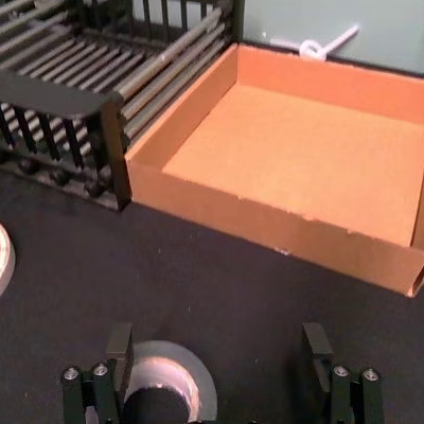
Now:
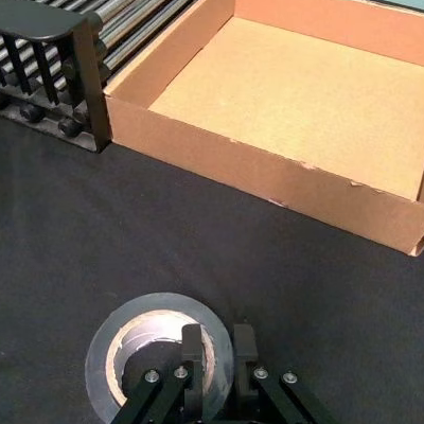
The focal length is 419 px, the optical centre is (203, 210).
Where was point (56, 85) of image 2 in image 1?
[81, 151]
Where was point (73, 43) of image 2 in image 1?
[100, 120]
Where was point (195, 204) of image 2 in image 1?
[209, 255]
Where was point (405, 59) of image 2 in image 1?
[393, 117]
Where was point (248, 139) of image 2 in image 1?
[254, 195]
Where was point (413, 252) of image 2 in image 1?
[410, 293]
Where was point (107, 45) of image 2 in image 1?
[127, 117]
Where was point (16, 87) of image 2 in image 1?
[46, 154]
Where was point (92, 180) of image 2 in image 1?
[115, 236]
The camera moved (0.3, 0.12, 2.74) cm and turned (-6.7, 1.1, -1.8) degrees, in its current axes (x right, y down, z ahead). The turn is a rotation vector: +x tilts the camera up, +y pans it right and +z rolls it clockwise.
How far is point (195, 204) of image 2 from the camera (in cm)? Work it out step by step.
In image 1: (209, 255)
Lens distortion: small
Corrected for the turn = (209, 255) rotated by (6.7, -1.1, 1.8) degrees = (200, 206)
Disparity in x = 200 − 195 = 5 px, too small to triangulate
Depth by eye ≈ 24.6 cm
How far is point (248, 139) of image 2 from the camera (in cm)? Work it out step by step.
In image 1: (254, 195)
Lens distortion: small
Corrected for the turn = (254, 195) rotated by (6.7, -1.1, 1.8) degrees = (248, 147)
Disparity in y = 147 − 139 = 8 px, too small to triangulate
Depth by eye ≈ 28.1 cm
